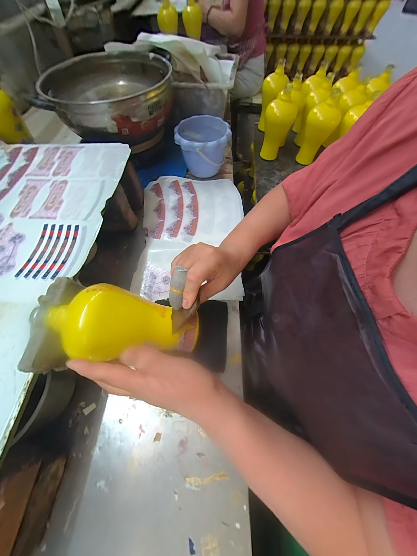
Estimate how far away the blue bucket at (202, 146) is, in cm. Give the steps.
Opposite edges: (203, 115), (203, 179)
Physical size ≈ 20.0 cm
Apparent size = 179 − 115 = 64 px
Focal length ≈ 180 px
Depth = focal length × physical size ÷ apparent size = 180 × 20.0 ÷ 64 = 56.2 cm
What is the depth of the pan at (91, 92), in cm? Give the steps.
Opposite edges: (36, 81), (171, 104)
Physical size ≈ 39.4 cm
Apparent size = √((171 − 36)² + (104 − 81)²) = 137 px
Depth = focal length × physical size ÷ apparent size = 180 × 39.4 ÷ 137 = 51.8 cm
